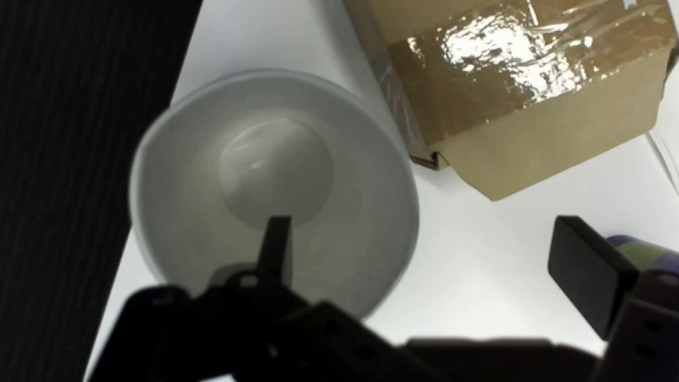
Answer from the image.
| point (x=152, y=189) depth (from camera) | 173mm |
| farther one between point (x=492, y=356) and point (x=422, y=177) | Point (x=422, y=177) |
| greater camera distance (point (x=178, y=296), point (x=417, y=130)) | Point (x=417, y=130) |
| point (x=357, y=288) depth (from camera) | 191mm |
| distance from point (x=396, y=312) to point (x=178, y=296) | 206mm |
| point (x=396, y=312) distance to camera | 296mm |
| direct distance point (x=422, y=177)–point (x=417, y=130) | 56mm |
